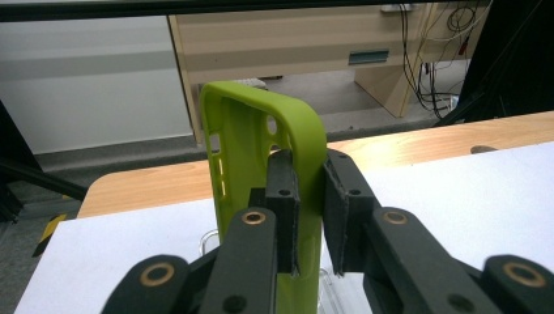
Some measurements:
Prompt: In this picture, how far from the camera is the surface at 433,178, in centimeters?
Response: 33.9

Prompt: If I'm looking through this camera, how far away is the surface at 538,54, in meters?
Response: 1.127

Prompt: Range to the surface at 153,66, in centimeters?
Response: 118.6

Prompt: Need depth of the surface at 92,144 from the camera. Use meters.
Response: 1.337

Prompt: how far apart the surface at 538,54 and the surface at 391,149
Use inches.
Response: 47.1

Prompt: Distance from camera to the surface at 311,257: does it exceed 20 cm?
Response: No.

